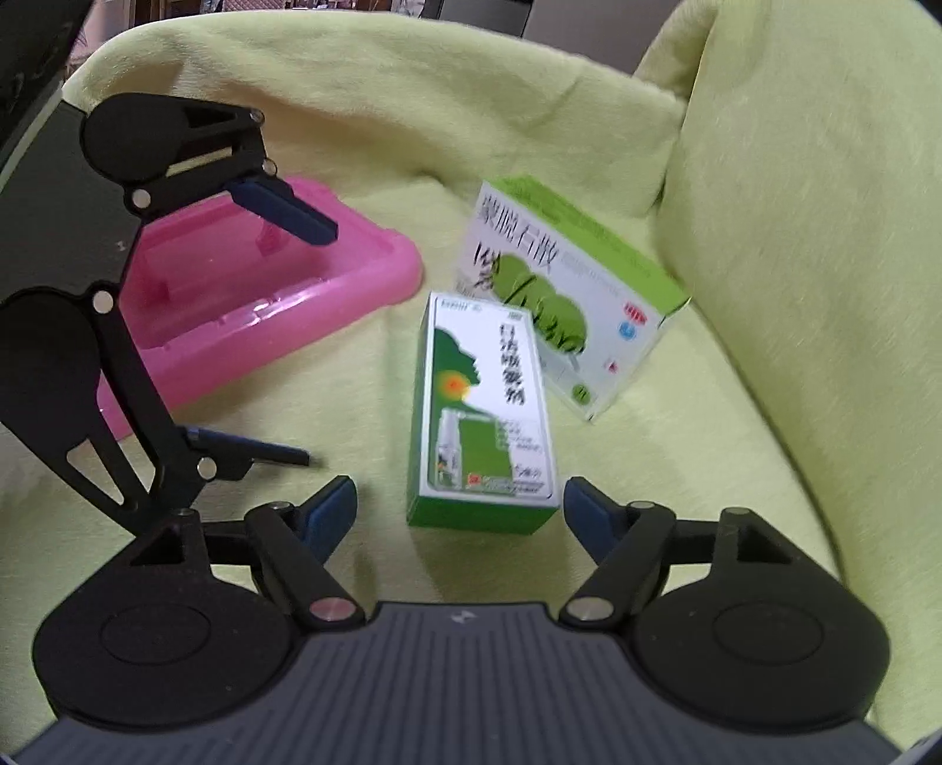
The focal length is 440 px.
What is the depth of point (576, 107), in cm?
34.1
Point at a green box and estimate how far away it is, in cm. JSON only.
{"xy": [482, 471], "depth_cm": 15.9}
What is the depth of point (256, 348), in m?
0.195
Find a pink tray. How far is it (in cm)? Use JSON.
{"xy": [224, 293], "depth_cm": 22.5}
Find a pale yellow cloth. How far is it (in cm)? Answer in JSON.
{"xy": [394, 110], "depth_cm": 29.6}
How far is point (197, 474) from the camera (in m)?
0.116
